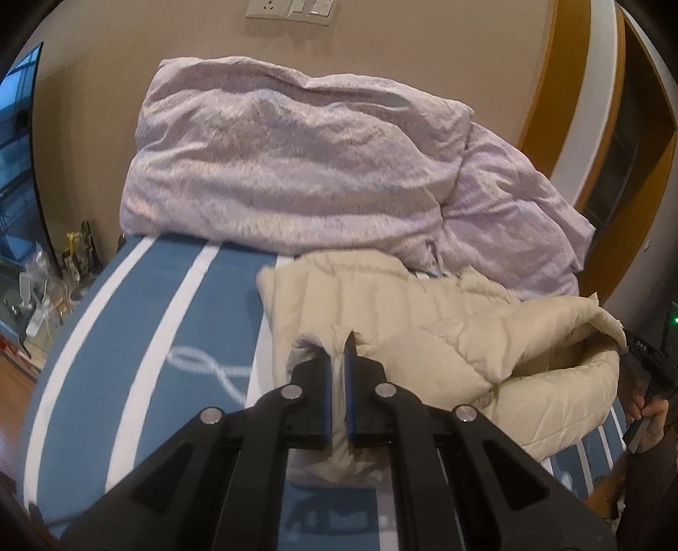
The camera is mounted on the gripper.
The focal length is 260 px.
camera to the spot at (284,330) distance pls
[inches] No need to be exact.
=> 11
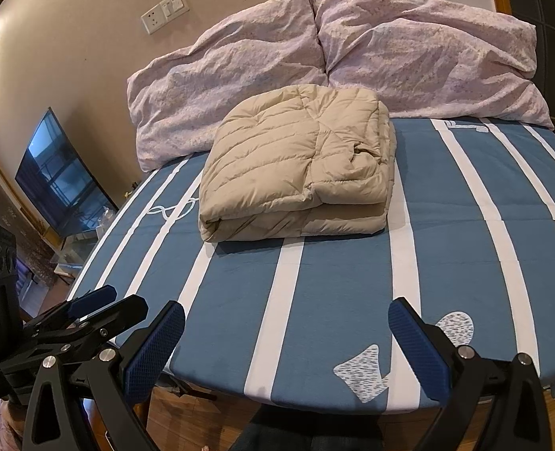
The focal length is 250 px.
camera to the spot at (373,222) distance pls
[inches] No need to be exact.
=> 10
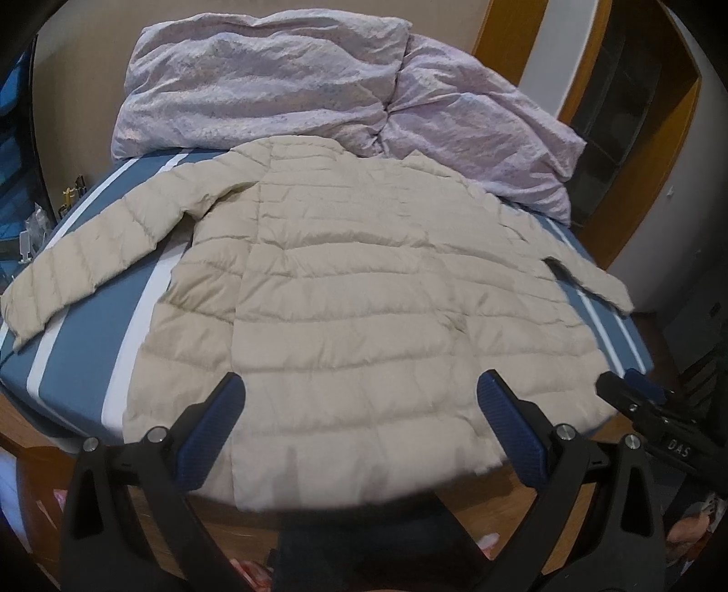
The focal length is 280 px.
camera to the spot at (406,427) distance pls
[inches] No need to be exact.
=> 7
